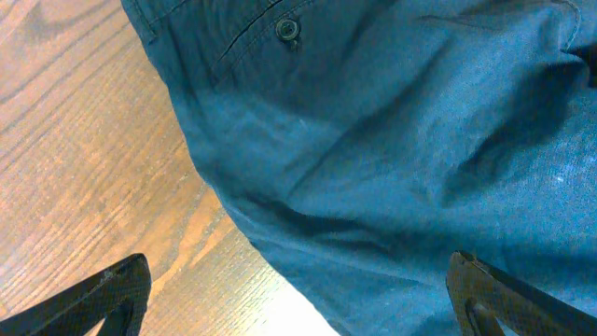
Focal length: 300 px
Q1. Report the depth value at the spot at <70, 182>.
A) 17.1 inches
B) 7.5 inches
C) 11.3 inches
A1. C)

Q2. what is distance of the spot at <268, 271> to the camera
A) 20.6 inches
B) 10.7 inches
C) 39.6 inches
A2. B)

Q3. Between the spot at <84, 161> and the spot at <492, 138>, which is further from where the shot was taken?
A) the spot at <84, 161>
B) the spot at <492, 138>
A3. A)

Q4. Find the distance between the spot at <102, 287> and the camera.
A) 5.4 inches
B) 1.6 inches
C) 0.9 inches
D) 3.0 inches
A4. D)

